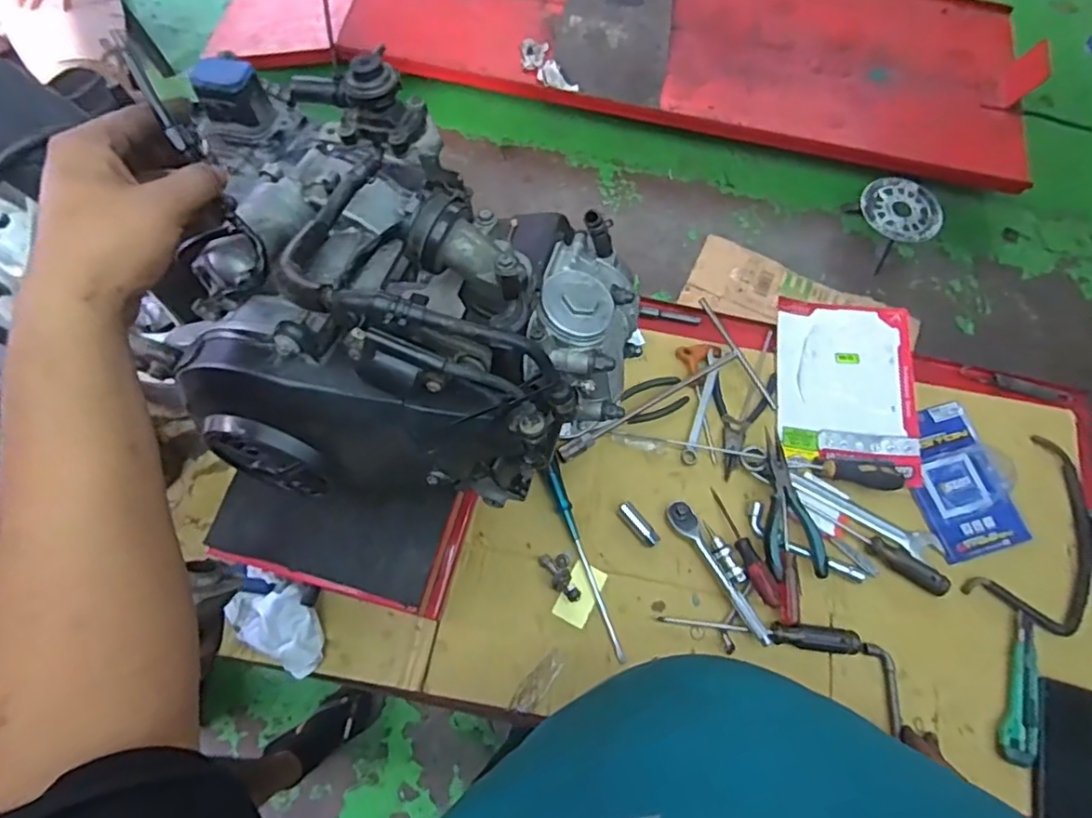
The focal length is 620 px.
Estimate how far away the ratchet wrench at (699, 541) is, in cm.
77.2
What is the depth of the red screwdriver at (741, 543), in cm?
77.9
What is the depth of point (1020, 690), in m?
0.744
